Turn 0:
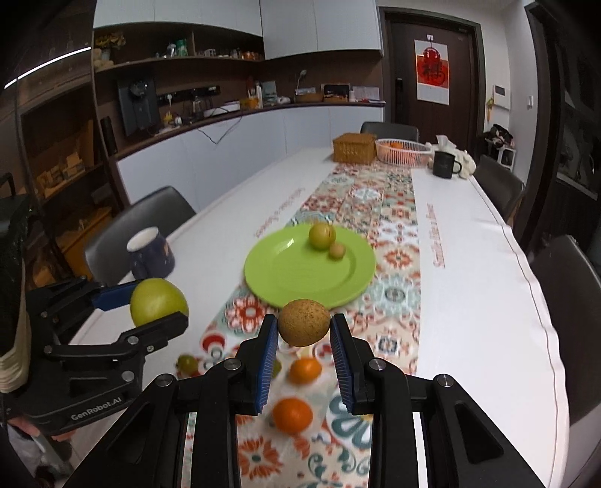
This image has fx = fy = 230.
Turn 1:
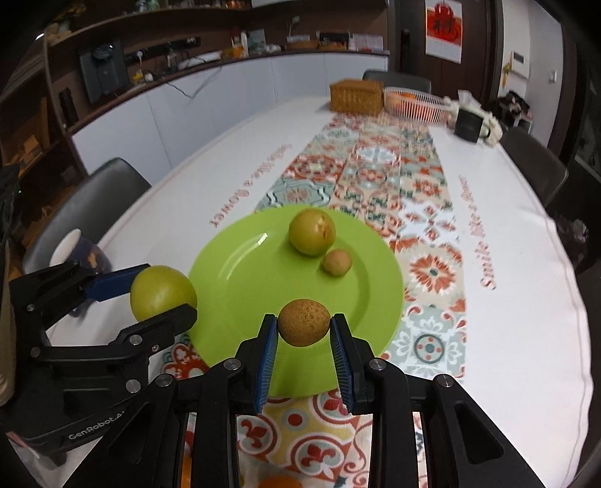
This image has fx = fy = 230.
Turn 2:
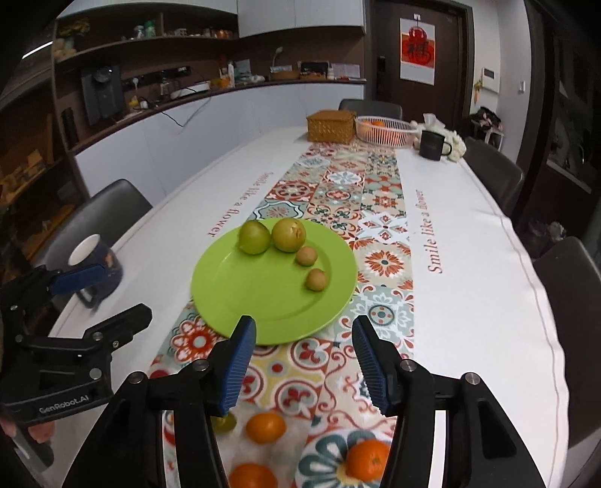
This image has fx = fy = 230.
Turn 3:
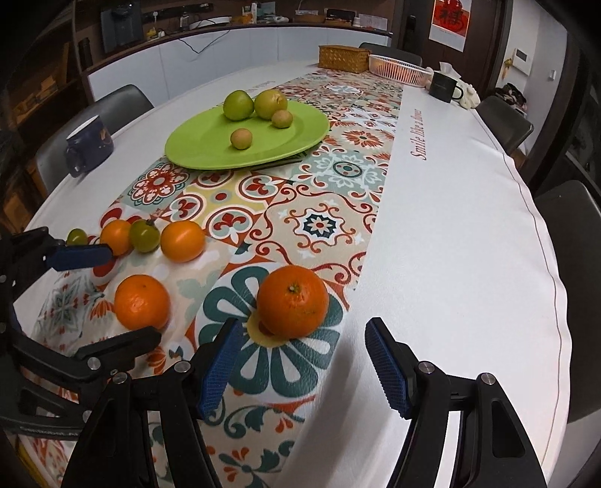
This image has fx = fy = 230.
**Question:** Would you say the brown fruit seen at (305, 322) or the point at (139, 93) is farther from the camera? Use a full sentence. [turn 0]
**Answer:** Comparing the point at (139, 93) and the brown fruit seen at (305, 322), the more distant object is the point at (139, 93).

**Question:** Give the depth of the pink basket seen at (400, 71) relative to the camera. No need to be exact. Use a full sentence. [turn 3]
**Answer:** The depth at the pink basket seen at (400, 71) is 55 cm.

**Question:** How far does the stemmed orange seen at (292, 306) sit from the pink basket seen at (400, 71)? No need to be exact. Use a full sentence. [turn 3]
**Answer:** The distance separating the pink basket seen at (400, 71) and the stemmed orange seen at (292, 306) is roughly 86 cm.

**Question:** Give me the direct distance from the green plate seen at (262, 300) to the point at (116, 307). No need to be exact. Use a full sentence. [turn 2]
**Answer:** In the real scene, the green plate seen at (262, 300) and the point at (116, 307) are separated by 25 cm, point to point.

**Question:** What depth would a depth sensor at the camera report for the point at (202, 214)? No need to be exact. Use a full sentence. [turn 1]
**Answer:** Judging by eye, the point at (202, 214) is 33 cm from the camera.

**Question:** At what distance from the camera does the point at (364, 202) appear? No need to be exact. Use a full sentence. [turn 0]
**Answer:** The point at (364, 202) appears at a camera distance of 57 cm.

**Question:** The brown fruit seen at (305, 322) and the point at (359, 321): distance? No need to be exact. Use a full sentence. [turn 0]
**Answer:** Between the brown fruit seen at (305, 322) and the point at (359, 321), the distance is 21 cm.

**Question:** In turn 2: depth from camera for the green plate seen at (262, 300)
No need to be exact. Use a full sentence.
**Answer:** From the lens, the green plate seen at (262, 300) is about 28 cm away.

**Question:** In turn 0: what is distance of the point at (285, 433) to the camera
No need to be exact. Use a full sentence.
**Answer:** Looking through the camera, the point at (285, 433) is about 19 cm away.

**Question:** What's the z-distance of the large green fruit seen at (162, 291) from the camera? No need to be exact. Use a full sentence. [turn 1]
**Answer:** The depth at the large green fruit seen at (162, 291) is 12 cm.

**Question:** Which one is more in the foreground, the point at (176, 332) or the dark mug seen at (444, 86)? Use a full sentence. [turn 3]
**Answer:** Comparing the point at (176, 332) with the dark mug seen at (444, 86), the nearer to the camera is the point at (176, 332).

